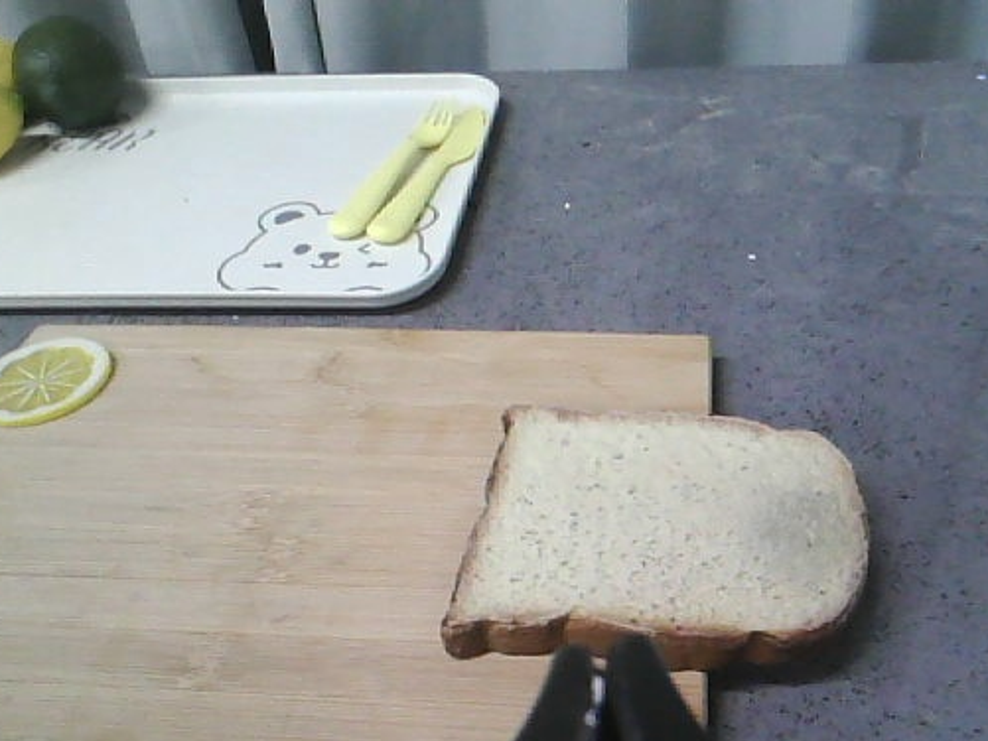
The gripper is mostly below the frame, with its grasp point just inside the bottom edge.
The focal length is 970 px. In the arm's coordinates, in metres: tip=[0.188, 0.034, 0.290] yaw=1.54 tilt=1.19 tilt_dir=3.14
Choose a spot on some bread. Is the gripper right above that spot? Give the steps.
Bread: pixel (708, 537)
Where the gripper would land: below the image
Offset right in the image ≈ 0.022 m
Offset up in the image ≈ 0.164 m
Image right, in the arm's axes = (cos(yaw), sin(yaw)) = (cos(1.54), sin(1.54)) = (0.031, 1.000)
Image up, in the arm's axes = (-sin(yaw), cos(yaw)) = (-1.000, 0.031)
Move = offset right * image right + offset up * image up = 0.022 * (0.031, 1.000) + 0.164 * (-1.000, 0.031) = (-0.163, 0.027) m
Target = tip + move = (0.188, 0.034) + (-0.163, 0.027) = (0.025, 0.061) m
Distance to move = sqrt((-0.163)^2 + 0.027^2) = 0.165 m
Lined up (within 0.02 m)? 0.165 >= 0.02, so no
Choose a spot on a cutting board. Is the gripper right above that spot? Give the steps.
Cutting board: pixel (217, 552)
Where the gripper would land: below the image
Offset right in the image ≈ -0.162 m
Offset up in the image ≈ 0.179 m
Image right, in the arm's axes = (cos(yaw), sin(yaw)) = (cos(1.54), sin(1.54)) = (0.031, 1.000)
Image up, in the arm's axes = (-sin(yaw), cos(yaw)) = (-1.000, 0.031)
Move = offset right * image right + offset up * image up = -0.162 * (0.031, 1.000) + 0.179 * (-1.000, 0.031) = (-0.184, -0.156) m
Target = tip + move = (0.188, 0.034) + (-0.184, -0.156) = (0.004, -0.122) m
Distance to move = sqrt((-0.184)^2 + (-0.156)^2) = 0.241 m
Lined up (within 0.02 m)? 0.241 >= 0.02, so no
